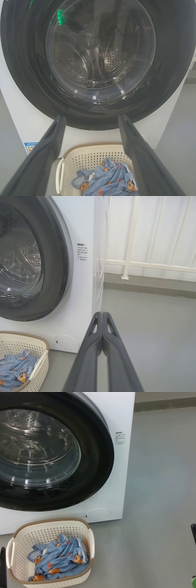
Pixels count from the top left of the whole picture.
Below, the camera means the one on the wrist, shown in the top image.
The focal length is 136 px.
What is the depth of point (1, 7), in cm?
28.8
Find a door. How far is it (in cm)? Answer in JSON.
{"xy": [166, 82], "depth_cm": 39.2}
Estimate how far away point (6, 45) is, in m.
0.298
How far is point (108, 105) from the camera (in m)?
0.447
